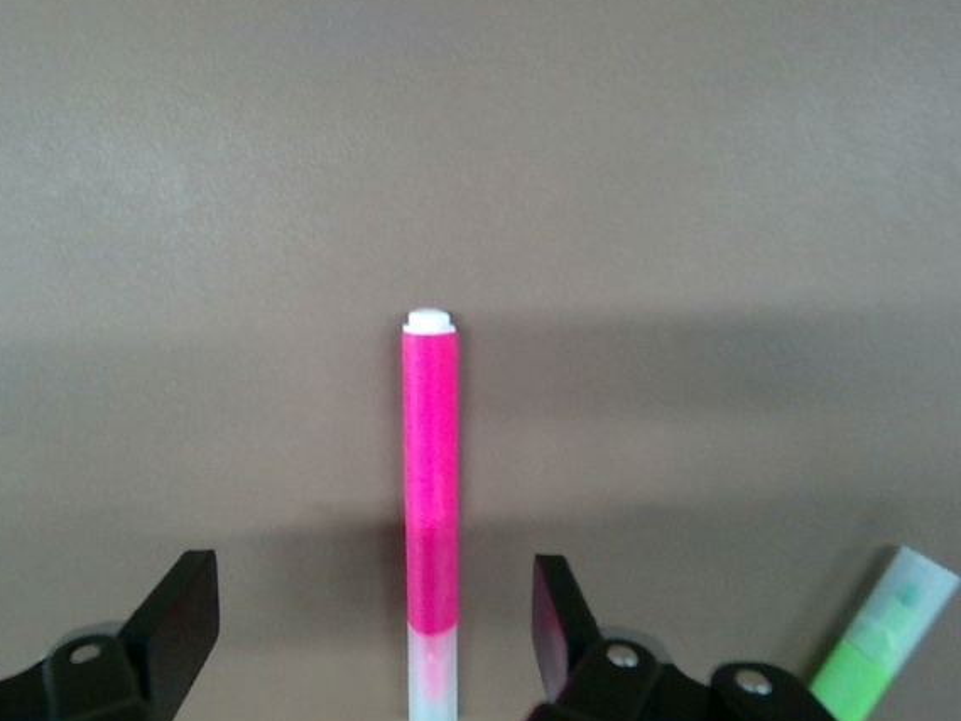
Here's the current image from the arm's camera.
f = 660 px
Query: Along the line the hand is pointing, how far ahead of the fingertips does the green pen at <914, 588> lie? (Unit: mm) Leave out the unit.
Result: 27
Query: Along the line the hand is pointing, how far ahead of the fingertips does the magenta pen at <429, 338> lie? (Unit: mm) Leave out the unit.
Result: 23
Query: Check whether the end effector's approach axis comes within 25 mm of the magenta pen at <429, 338>. (yes/no)
Result: No
Query: From the wrist cam's point of view, where is the green pen at <914, 588> relative to the gripper's aim, horizontally and vertically? (Unit: mm) Leave out the unit. Count right and up as positive.
Result: 158, -18
